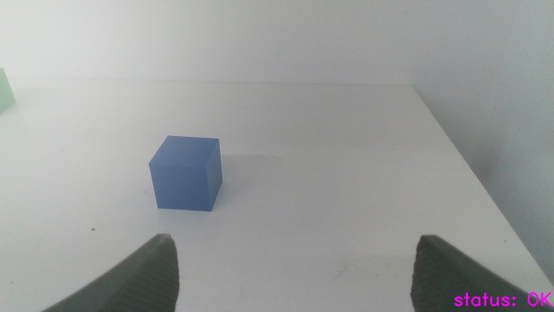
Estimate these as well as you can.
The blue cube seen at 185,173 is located 23 cm from the end effector's fingertips.
